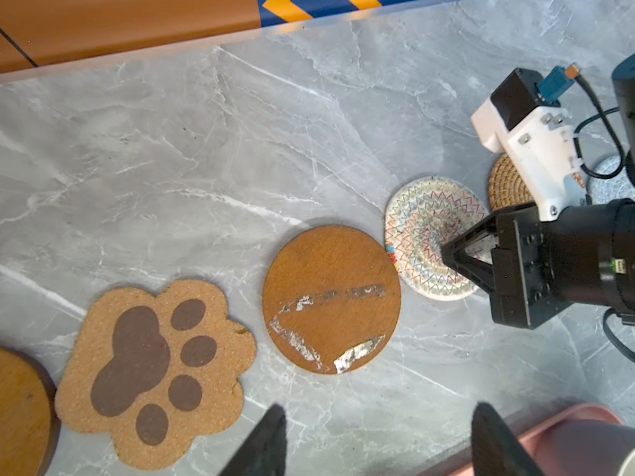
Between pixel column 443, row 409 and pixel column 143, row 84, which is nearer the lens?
pixel column 443, row 409

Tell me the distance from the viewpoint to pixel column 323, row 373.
27 centimeters

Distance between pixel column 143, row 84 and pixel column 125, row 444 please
27 centimeters

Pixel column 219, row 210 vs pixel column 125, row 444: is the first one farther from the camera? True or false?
true

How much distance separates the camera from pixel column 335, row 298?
29 centimeters

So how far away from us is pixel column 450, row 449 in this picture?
27 centimeters

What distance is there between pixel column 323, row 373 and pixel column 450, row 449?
12 centimeters

